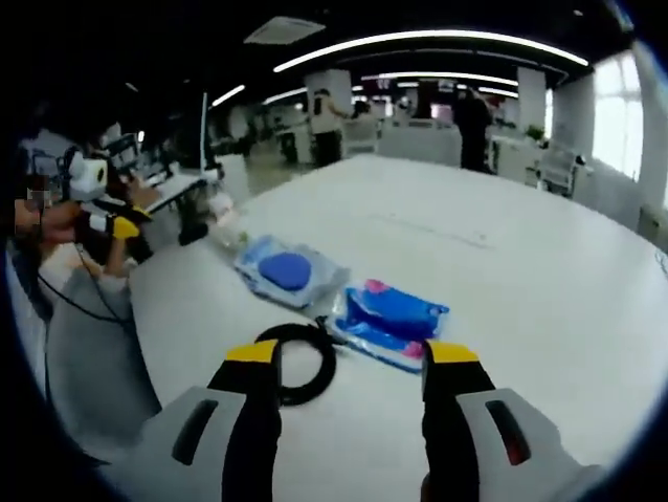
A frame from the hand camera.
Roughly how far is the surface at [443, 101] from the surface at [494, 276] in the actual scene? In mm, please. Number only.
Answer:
3268
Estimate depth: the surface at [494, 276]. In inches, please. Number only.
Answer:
11.9
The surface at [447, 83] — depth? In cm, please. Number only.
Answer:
217.1
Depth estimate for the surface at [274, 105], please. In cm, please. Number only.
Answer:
383.0
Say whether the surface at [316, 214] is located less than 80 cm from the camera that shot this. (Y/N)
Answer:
Y
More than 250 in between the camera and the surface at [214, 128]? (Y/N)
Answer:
N
